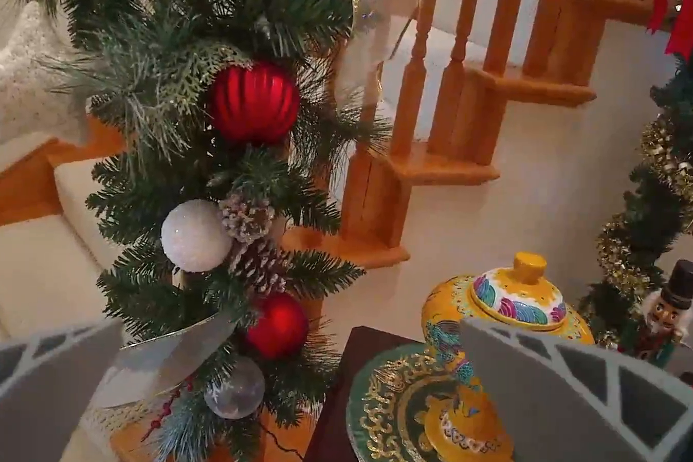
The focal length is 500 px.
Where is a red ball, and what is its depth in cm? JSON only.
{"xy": [279, 335], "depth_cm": 53.5}
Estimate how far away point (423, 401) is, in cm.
51.9
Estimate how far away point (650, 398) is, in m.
0.067
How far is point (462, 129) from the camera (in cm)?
105.1
